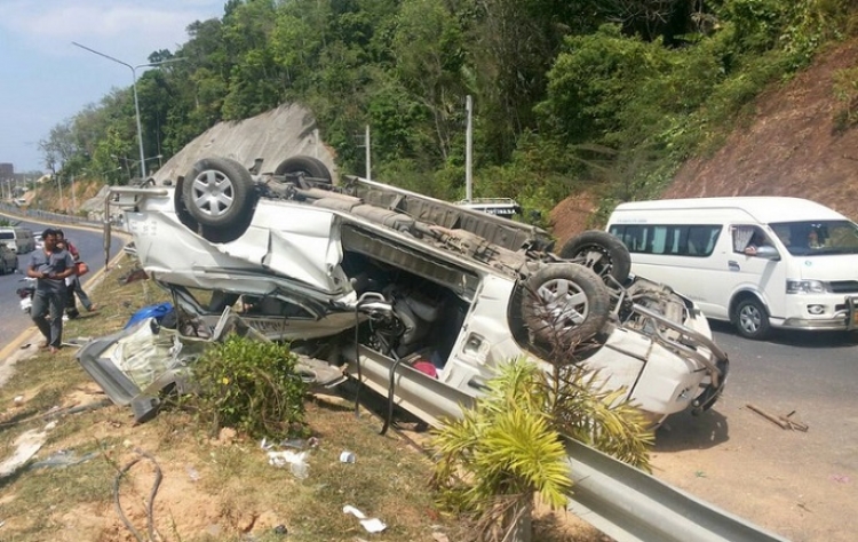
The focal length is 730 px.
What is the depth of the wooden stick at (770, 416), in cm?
666.2
